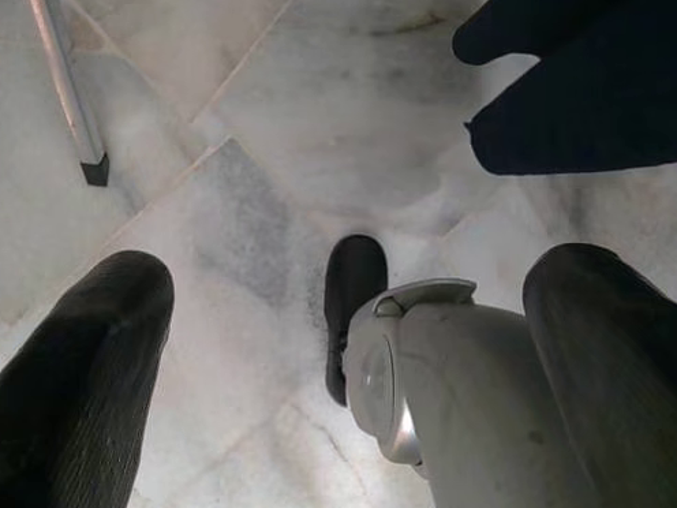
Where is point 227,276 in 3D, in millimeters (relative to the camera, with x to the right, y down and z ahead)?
(-120, 25, 591)

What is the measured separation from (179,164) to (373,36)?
250 mm

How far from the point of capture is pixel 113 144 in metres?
0.569

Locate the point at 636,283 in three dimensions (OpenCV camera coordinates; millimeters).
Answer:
(46, 5, 86)

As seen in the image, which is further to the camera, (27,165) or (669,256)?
(669,256)

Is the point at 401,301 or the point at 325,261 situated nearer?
the point at 401,301

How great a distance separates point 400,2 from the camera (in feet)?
1.963

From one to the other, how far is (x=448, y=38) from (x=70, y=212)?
1.468ft

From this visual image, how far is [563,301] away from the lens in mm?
92

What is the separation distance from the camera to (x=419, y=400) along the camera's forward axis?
0.689ft

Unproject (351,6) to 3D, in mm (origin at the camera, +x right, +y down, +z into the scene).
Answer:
(14, -266, 592)

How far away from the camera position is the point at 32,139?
1.835 ft

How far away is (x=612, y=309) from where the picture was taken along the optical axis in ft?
0.264

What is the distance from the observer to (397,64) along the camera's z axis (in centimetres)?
60.1

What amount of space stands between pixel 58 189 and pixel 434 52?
0.430 meters

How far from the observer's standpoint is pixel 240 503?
24.14 inches

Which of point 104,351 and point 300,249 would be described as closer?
point 104,351

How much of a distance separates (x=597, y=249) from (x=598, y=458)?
0.117 ft

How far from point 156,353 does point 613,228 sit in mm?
644

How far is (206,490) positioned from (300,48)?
0.498 m

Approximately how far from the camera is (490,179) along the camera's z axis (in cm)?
61.9

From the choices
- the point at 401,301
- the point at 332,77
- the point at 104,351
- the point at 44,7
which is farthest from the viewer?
the point at 332,77

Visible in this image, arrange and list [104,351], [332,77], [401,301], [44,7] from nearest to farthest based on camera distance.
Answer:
1. [104,351]
2. [401,301]
3. [44,7]
4. [332,77]
